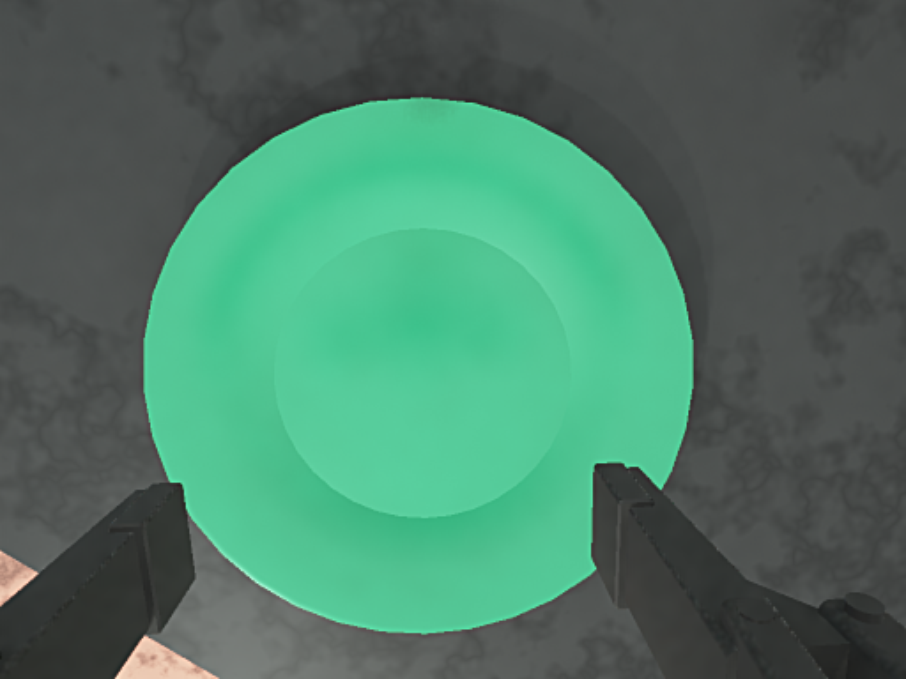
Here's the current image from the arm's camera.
How far ahead of the fingertips is the plate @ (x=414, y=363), measured along the gripper's pointing direction? -> 11.5 cm
Find the gripper displacement, left-right and up-down in the camera view, that aligns it with the plate. -> 0.2 cm to the right; 0.7 cm up
What's the depth to pixel (x=195, y=630)? -> 25.8 cm
Is pixel (x=195, y=630) higher or lower than the gripper's aim point in the wrist camera, and by what distance? -> 11.6 cm down
Compute the distance from the fingertips to pixel (x=110, y=504). -> 18.3 cm
How far are you from pixel (x=314, y=48)? Measure from the fingertips. -> 18.3 cm
how far is pixel (x=195, y=630) off the gripper centerline, left or right? -> 9.8 cm to the left
